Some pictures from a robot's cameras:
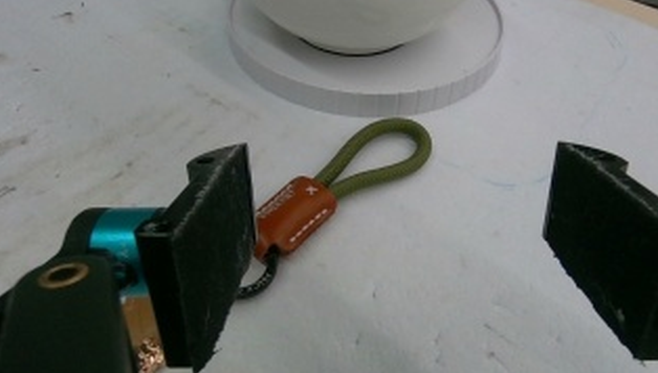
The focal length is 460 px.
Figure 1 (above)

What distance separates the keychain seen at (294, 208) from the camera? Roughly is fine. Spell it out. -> one hundred eighty-three millimetres
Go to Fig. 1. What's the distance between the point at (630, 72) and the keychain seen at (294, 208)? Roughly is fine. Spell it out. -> two hundred twenty-four millimetres
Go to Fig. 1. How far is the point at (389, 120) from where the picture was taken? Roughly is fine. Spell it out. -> two hundred twenty-four millimetres
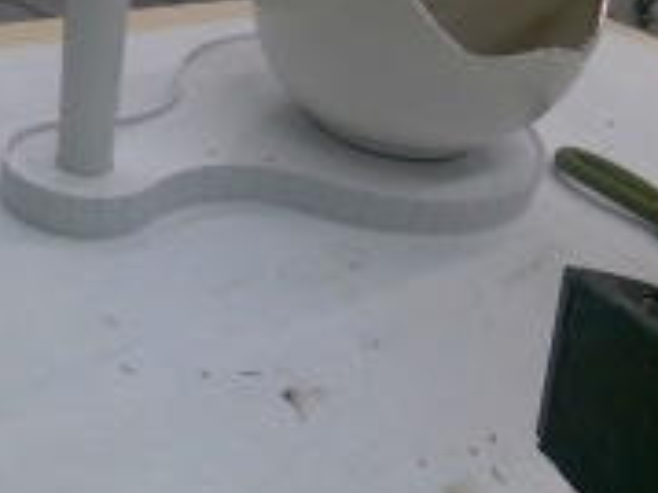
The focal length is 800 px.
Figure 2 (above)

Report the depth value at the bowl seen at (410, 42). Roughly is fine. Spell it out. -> two hundred eighty-eight millimetres
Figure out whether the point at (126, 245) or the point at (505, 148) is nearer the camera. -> the point at (126, 245)
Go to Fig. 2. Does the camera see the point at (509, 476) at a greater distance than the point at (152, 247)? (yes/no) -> no
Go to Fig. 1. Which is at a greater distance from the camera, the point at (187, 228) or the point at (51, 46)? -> the point at (51, 46)
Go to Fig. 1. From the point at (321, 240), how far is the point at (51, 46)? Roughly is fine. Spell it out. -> two hundred seven millimetres
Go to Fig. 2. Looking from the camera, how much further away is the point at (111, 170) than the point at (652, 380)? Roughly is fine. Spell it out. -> one hundred eighty-eight millimetres
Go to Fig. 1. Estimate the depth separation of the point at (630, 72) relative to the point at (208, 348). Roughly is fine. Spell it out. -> one hundred seventy-six millimetres
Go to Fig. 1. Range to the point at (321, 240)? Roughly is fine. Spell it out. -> one hundred eighty-eight millimetres
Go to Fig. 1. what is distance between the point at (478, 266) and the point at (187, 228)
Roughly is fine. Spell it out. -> one hundred thirty-two millimetres
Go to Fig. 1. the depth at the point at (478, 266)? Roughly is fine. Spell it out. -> one hundred seventy-eight millimetres
